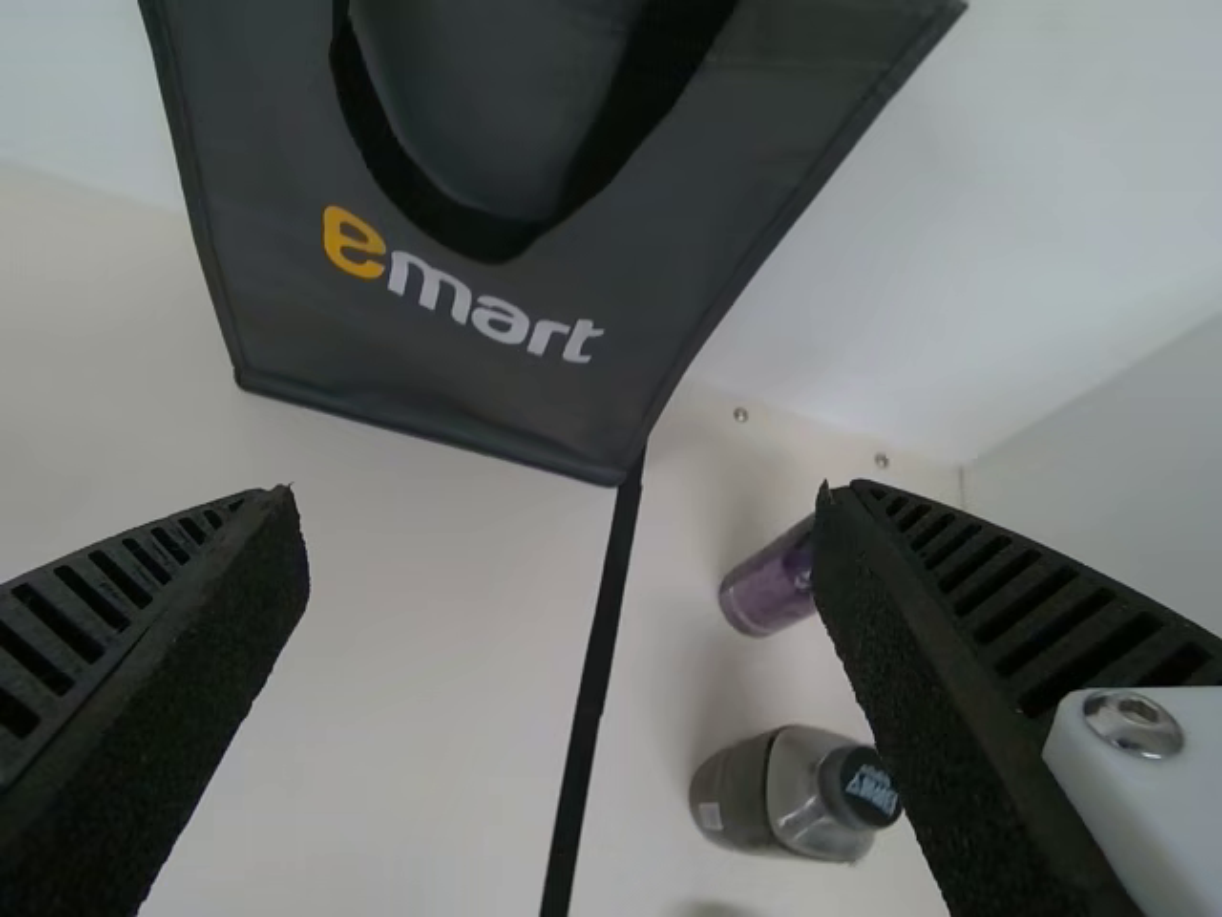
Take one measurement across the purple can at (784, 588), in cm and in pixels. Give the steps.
Actual size: about 5.3 cm
Edge pixels: (759, 552), (805, 618)
Apparent size = sqrt((805 - 759)^2 + (618 - 552)^2) = 80 px
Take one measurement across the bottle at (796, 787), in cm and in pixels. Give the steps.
Actual size: about 6.6 cm
Edge pixels: (788, 854), (804, 725)
Apparent size = sqrt((804 - 788)^2 + (854 - 725)^2) = 130 px
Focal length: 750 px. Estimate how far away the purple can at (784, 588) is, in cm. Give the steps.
Distance from the camera = focal length * actual size / apparent size = 750 * 5.3 / 80 = 49.7 cm
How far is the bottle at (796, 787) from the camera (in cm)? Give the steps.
Distance from the camera = focal length * actual size / apparent size = 750 * 6.6 / 130 = 38.1 cm
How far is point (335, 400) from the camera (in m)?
0.537
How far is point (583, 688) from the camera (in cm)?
51.2
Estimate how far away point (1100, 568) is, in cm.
52.1
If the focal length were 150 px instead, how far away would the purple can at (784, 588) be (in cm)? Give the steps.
Distance from the camera = focal length * actual size / apparent size = 150 * 5.3 / 80 = 9.9 cm
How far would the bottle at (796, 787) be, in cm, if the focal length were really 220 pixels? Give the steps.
Distance from the camera = focal length * actual size / apparent size = 220 * 6.6 / 130 = 11.2 cm
